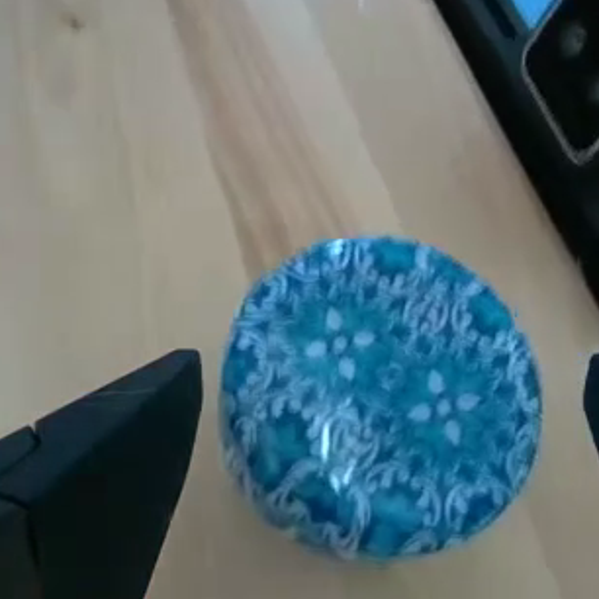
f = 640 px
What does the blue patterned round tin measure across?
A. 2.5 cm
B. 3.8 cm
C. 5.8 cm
C.
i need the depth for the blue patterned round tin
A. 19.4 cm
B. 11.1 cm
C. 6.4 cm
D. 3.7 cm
B.
